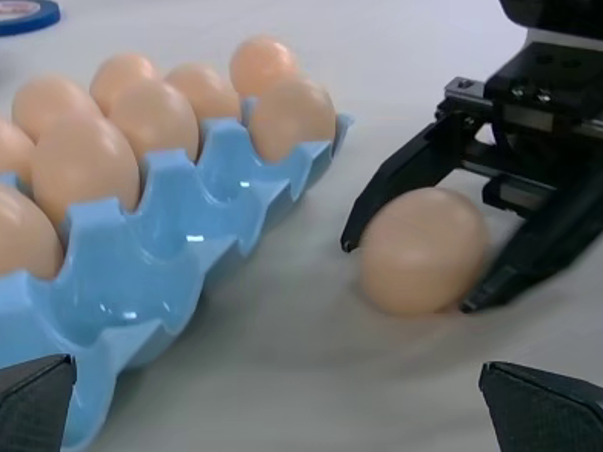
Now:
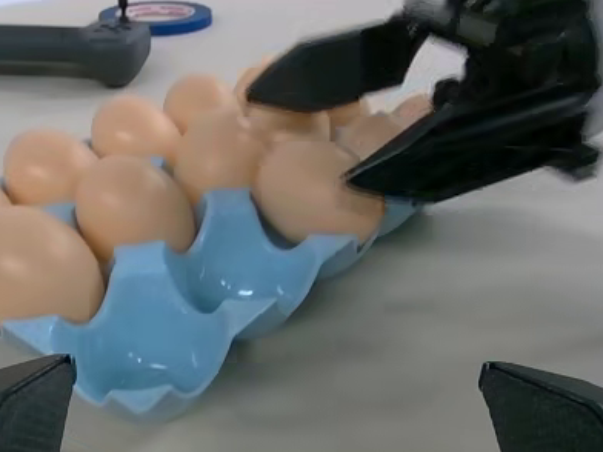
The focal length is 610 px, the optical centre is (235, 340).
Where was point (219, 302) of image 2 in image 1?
[98, 331]
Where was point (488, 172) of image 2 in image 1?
moved
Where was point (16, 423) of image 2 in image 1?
on the gripper
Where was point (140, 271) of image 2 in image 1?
[2, 309]
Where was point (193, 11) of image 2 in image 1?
[38, 7]
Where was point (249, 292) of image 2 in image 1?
[133, 314]
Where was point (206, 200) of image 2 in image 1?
[71, 216]
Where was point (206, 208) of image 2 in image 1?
[72, 225]
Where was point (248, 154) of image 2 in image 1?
[111, 159]
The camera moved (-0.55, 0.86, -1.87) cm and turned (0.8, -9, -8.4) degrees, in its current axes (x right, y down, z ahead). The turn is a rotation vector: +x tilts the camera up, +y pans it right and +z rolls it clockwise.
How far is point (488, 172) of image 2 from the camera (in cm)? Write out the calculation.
In image 1: it moved, so can't triangulate
Depth ≈ 19.6 cm
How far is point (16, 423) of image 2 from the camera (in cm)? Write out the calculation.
In image 1: it moves with the camera, so can't triangulate
Depth ≈ 7.6 cm
